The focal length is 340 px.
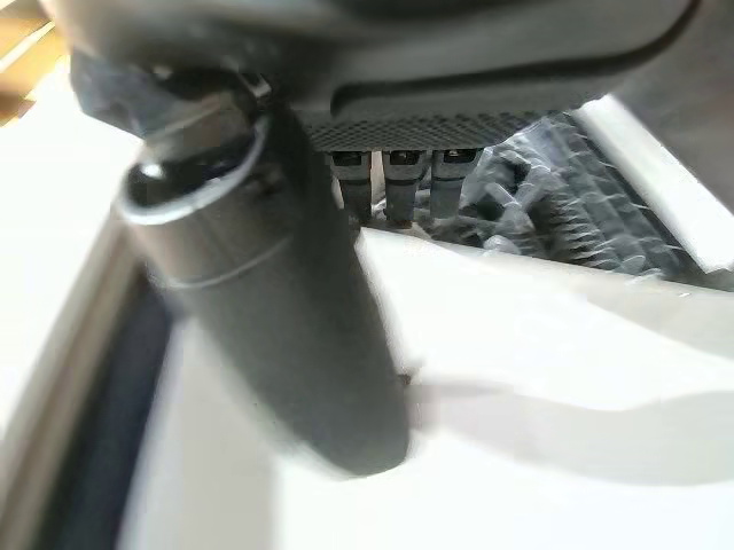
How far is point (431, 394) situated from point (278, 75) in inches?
4.81

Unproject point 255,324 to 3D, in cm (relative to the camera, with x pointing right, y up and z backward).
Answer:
(-2.0, -0.7, -6.4)

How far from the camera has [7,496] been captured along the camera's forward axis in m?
0.09

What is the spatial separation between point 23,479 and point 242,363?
7.8 cm

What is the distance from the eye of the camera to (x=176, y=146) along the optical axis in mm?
51

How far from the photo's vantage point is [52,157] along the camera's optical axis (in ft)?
0.46

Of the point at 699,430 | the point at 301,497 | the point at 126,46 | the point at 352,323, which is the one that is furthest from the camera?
the point at 699,430

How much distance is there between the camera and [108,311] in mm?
124

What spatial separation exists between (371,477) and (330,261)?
0.274ft

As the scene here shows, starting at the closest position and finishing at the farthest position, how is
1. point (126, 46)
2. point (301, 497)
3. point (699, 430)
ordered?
point (126, 46)
point (301, 497)
point (699, 430)

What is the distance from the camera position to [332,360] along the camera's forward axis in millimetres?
74

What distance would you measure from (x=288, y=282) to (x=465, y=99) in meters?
0.05

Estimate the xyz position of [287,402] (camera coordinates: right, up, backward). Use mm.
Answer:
(-17, -27, -79)

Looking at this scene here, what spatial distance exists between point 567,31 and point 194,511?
0.478ft

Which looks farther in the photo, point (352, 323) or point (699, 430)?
point (699, 430)

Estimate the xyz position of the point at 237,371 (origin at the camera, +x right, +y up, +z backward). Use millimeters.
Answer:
(-27, -18, -74)

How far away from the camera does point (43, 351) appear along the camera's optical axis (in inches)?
4.27

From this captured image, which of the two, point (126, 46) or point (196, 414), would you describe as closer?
point (126, 46)

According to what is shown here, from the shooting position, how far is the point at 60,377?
0.354 ft

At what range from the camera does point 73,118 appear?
15.0 cm

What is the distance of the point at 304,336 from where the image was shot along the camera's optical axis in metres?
0.07

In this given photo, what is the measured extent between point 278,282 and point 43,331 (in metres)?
0.10

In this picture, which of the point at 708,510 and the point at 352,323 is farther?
the point at 708,510
